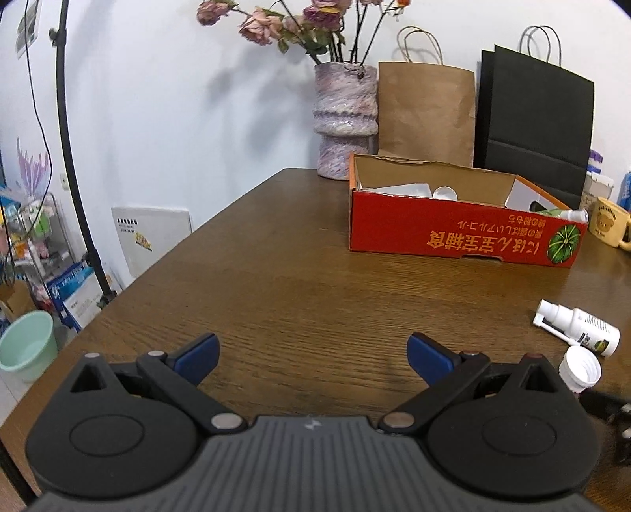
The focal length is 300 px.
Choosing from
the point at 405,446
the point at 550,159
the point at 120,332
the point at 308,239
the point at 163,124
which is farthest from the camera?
the point at 163,124

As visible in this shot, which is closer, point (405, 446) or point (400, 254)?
point (405, 446)

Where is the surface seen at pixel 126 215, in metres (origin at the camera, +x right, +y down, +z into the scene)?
(-0.712, -0.182, 0.948)

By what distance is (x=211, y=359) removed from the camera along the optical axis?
124 mm

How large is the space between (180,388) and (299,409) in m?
0.110

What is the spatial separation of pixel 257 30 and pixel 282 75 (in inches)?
9.59

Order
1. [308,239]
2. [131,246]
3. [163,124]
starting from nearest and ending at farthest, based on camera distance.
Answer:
[308,239] < [163,124] < [131,246]

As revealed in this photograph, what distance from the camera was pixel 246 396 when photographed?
0.557 ft

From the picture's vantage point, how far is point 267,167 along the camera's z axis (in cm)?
73.3

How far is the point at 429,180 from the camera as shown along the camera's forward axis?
48.6cm

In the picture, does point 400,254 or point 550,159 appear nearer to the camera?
point 400,254

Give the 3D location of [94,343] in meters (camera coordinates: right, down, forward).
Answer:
(-0.189, 0.069, 0.196)

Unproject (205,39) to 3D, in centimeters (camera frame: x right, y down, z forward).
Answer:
(-29.0, -60.0, 57.7)

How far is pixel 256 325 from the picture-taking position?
22.8 cm

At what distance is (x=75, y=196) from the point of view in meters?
0.507

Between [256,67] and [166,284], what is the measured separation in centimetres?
60.2

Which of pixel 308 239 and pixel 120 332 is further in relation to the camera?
pixel 308 239

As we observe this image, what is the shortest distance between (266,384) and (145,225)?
3.238 feet

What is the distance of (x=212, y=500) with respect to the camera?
3.5 centimetres

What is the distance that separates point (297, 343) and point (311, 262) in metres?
0.115

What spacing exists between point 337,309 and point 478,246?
0.617 feet

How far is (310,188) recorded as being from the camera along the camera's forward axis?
0.531 metres

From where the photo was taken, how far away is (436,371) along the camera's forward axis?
0.348 ft
